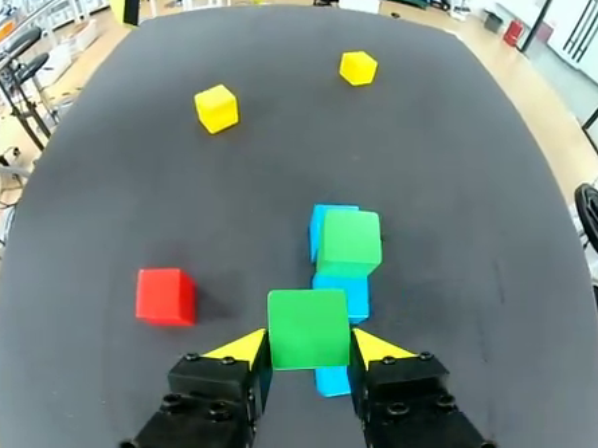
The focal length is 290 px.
Is the point at x=383, y=31 less than 10in out from the lens? Write 1 for yes and 0 for no.
0
Is the point at x=149, y=207 less than 4in out from the lens? Write 1 for yes and 0 for no.
0
Is the point at x=276, y=298 less than 2in out from the lens? Write 1 for yes and 0 for no.
0
Is the point at x=124, y=134 less than 7in out from the lens? Write 1 for yes and 0 for no.
0
